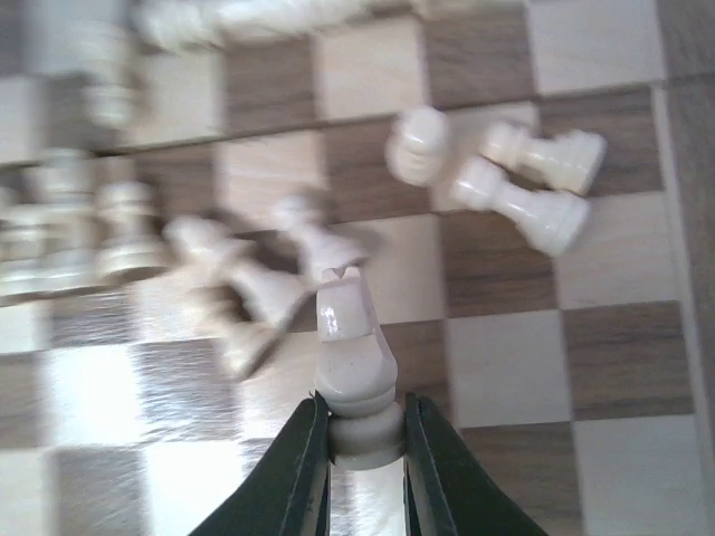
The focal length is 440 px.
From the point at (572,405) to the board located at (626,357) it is 1.9 cm.
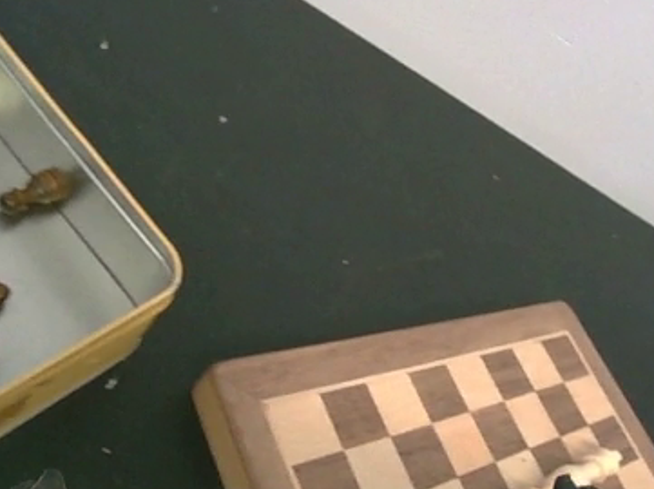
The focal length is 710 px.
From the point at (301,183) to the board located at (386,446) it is 18.8 cm.
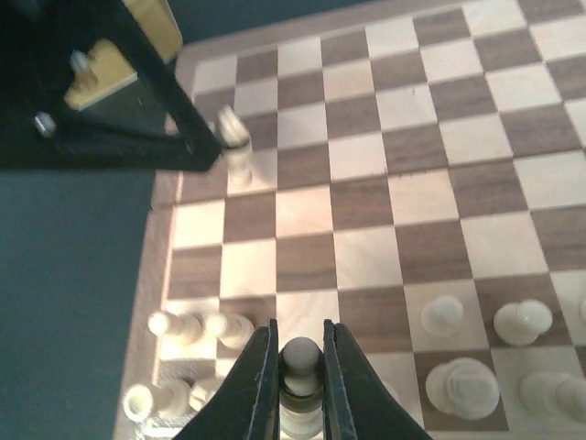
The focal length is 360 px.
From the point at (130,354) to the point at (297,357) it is 14.2 cm.
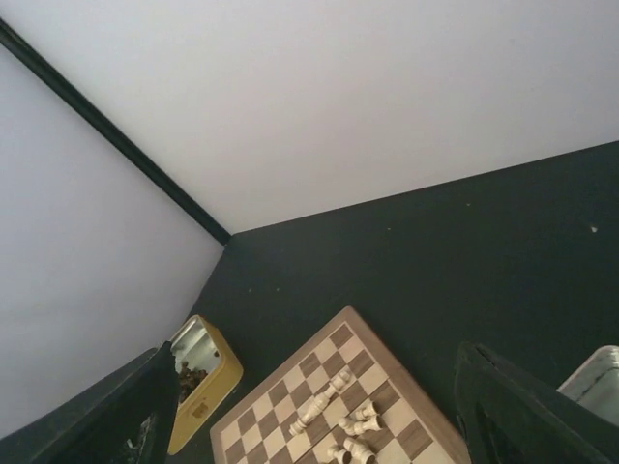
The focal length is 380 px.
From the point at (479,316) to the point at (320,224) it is 41.6 cm.
